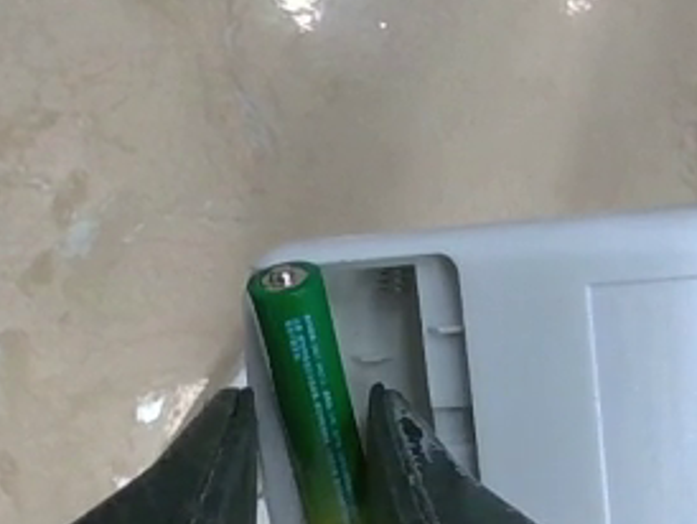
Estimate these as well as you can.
Q: What is the distance between the camera and the surface at (6, 337)? No need to be exact.
A: Approximately 31 cm
Q: what is distance between the surface at (123, 400) and the surface at (181, 461)
No need to be exact.
A: Approximately 22 cm
Q: How much is the distance from the surface at (225, 184) to the surface at (128, 410)? No need to be exact.
A: Approximately 8 cm
Q: Given the surface at (181, 461) and the surface at (128, 410), return the one closer to the camera.
A: The surface at (181, 461)
Q: At what distance from the camera does the surface at (225, 184) appear? No need to be exact.
A: Approximately 33 cm
